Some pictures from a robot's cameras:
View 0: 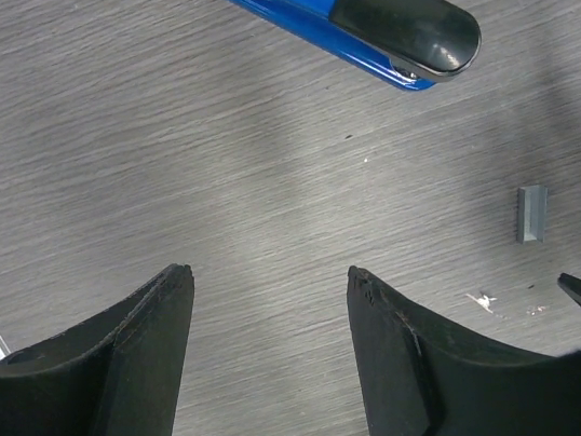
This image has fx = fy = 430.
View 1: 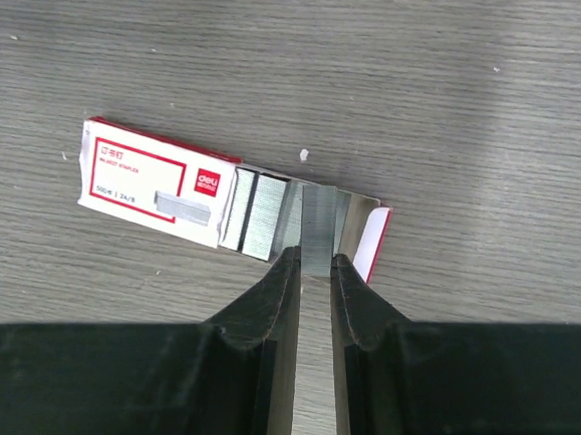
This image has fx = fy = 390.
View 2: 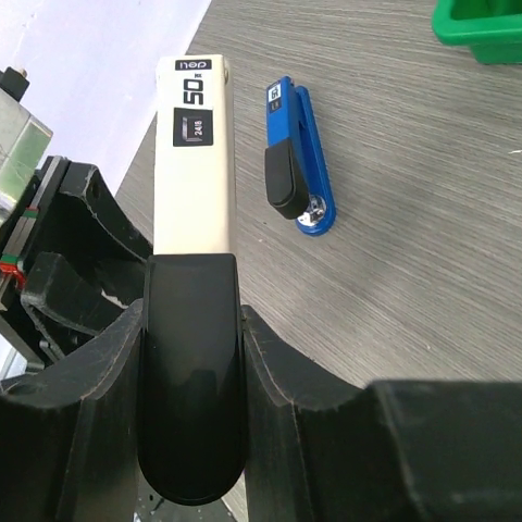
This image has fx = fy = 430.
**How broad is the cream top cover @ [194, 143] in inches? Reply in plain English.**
The true width of the cream top cover @ [194, 143] is 1.0 in.

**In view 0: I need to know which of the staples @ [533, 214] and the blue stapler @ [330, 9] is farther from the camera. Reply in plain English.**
In terms of distance to the camera, between the staples @ [533, 214] and the blue stapler @ [330, 9] the larger belongs to the staples.

